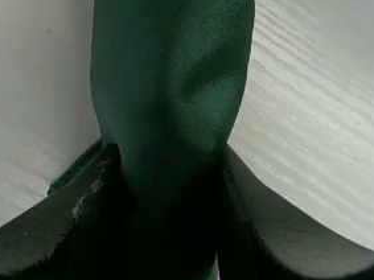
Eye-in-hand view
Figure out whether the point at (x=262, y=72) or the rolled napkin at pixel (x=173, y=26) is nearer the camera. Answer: rolled napkin at pixel (x=173, y=26)
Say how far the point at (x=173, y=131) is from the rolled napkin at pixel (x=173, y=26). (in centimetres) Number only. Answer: 2.3
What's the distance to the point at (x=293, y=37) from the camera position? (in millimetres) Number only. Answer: 150
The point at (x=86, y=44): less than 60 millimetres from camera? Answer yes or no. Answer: No
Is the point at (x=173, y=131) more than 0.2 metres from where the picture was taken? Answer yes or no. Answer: No
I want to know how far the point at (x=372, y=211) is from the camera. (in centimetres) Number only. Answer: 16.4
